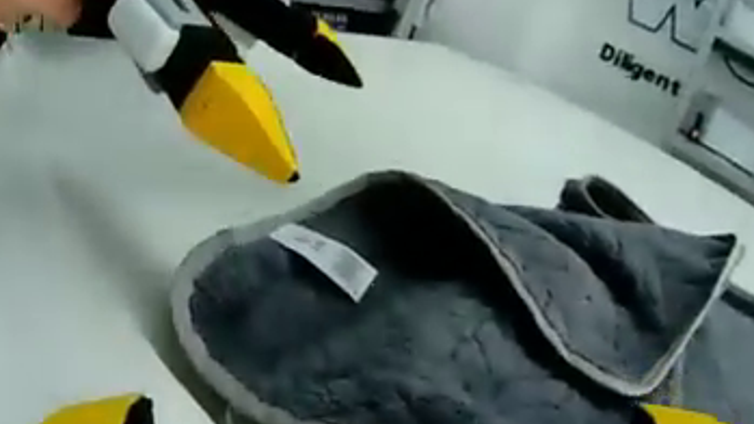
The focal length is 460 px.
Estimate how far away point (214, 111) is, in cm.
13.9
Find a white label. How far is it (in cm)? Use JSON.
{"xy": [342, 265], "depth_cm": 21.6}
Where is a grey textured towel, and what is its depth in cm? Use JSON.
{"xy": [487, 373], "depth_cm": 16.0}
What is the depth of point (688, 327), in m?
0.182
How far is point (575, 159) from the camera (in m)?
0.569
